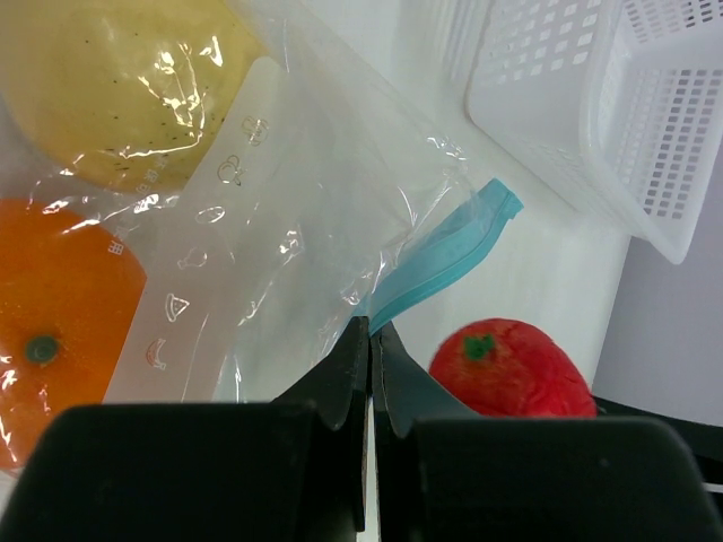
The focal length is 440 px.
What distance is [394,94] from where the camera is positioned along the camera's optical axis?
0.27 metres

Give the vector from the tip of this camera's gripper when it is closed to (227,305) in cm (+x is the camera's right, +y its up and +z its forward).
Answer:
(-6.9, 0.3, 6.4)

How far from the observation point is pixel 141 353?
0.18 metres

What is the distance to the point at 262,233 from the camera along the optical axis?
0.22 metres

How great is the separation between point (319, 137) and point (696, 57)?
18.70 inches

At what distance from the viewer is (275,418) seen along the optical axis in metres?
0.03

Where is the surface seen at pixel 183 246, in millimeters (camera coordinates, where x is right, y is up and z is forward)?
(-81, 11, 194)

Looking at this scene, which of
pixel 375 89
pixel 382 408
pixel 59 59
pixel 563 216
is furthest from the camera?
pixel 563 216

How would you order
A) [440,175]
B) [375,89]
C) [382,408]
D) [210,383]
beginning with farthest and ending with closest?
1. [440,175]
2. [375,89]
3. [210,383]
4. [382,408]

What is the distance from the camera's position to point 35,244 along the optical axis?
0.15 metres

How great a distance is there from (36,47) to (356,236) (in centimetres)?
16.4

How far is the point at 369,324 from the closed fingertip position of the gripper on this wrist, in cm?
1.7

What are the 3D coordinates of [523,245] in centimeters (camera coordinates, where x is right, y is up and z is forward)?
(14.9, 2.5, 41.9)

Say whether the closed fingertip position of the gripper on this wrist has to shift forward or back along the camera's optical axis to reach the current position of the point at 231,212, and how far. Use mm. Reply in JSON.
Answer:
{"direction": "forward", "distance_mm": 58}

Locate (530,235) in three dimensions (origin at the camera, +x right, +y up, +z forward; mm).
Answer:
(157, 35, 424)

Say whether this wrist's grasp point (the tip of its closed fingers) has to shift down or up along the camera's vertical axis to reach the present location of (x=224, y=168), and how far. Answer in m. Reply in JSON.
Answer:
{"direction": "up", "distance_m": 0.066}

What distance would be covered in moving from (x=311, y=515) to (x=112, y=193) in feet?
0.55

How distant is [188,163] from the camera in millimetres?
182

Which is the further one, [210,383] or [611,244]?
[611,244]

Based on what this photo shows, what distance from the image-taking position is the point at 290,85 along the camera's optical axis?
218 mm

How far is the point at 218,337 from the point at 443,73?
218 mm

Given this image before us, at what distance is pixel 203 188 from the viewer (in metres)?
0.20

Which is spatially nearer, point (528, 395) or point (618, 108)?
point (528, 395)

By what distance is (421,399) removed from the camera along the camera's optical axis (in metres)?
0.08

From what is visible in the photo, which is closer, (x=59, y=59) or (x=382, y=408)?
(x=382, y=408)

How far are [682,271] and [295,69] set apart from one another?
66.7 cm

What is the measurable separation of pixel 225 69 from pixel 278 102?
0.03 m
